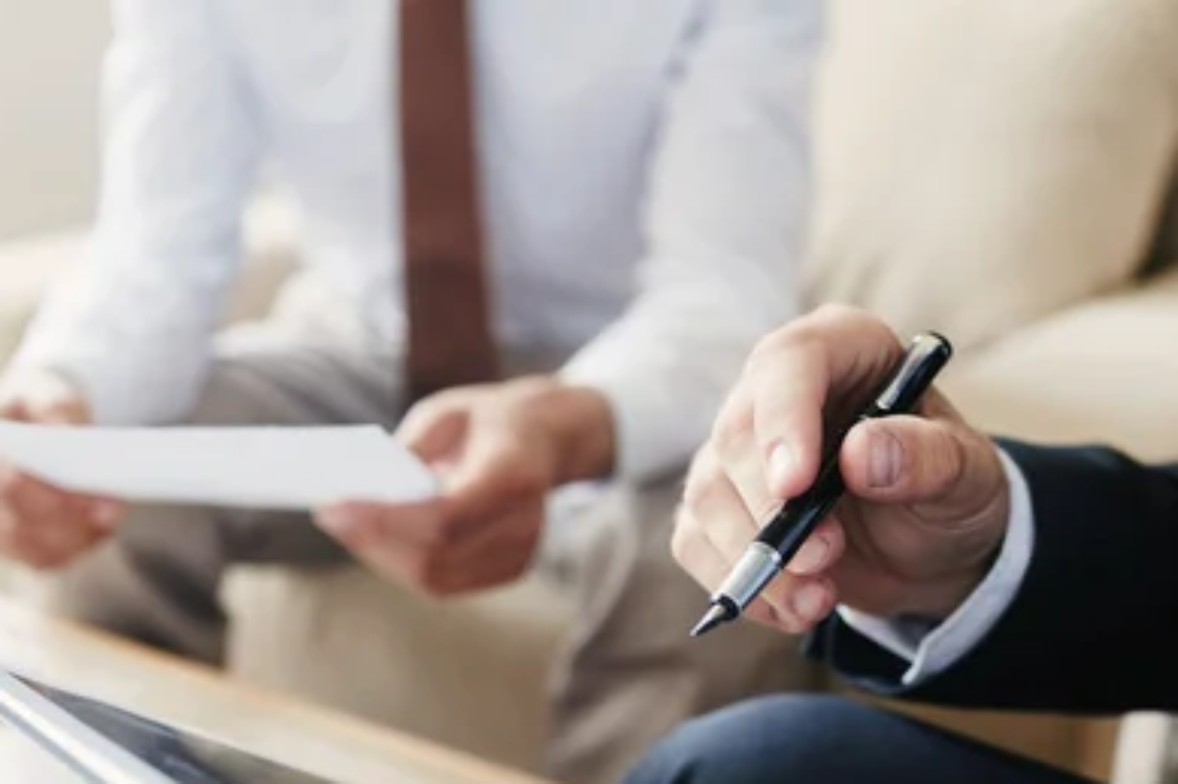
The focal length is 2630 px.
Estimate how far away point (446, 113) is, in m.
1.42
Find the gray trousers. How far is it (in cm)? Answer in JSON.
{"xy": [576, 549], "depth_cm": 137.7}
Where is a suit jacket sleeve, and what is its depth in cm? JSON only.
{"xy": [1152, 576], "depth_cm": 93.7}
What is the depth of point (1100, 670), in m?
0.95
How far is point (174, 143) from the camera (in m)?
1.45
